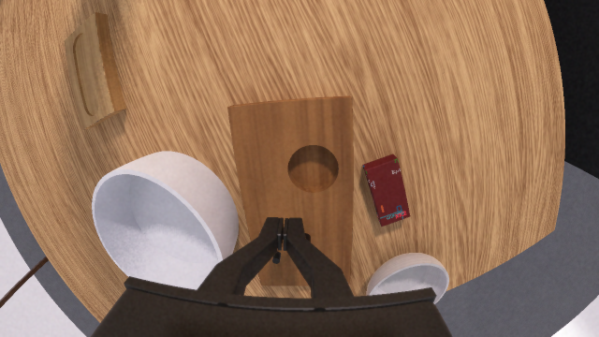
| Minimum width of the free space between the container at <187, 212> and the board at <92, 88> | 4.8 centimetres |
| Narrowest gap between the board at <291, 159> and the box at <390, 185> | 0.9 centimetres |
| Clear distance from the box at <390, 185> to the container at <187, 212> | 11.0 centimetres |
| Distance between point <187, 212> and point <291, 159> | 11.0 centimetres |
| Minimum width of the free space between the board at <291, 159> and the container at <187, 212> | 1.0 centimetres |
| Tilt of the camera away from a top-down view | 20° |
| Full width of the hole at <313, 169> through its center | 3.7 centimetres |
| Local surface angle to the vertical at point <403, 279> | 90° |
